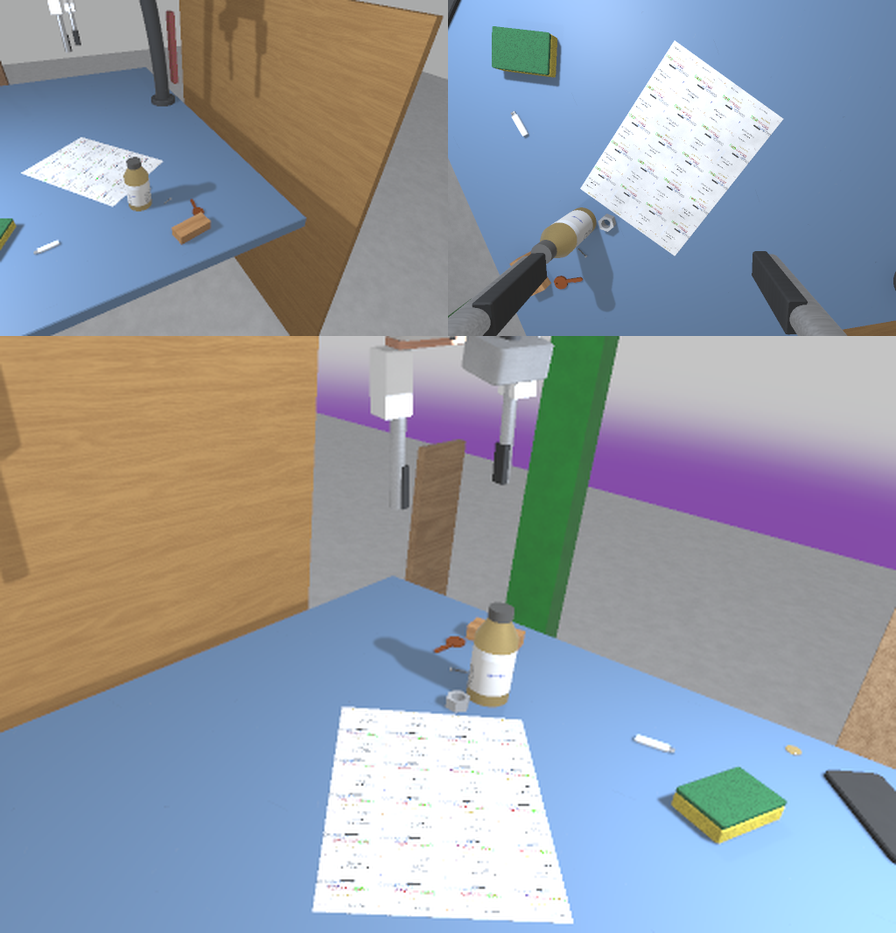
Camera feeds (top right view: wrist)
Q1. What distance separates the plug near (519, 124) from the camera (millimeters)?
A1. Roughly 420 millimeters

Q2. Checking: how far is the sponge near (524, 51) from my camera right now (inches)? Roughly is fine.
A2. Roughly 15 inches

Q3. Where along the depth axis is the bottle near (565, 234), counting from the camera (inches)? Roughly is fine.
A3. Roughly 14 inches

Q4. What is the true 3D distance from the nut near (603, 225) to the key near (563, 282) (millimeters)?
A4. Roughly 150 millimeters

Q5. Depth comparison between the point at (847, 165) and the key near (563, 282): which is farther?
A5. The key near (563, 282)

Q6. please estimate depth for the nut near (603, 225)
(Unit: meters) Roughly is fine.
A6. Roughly 0.43 meters

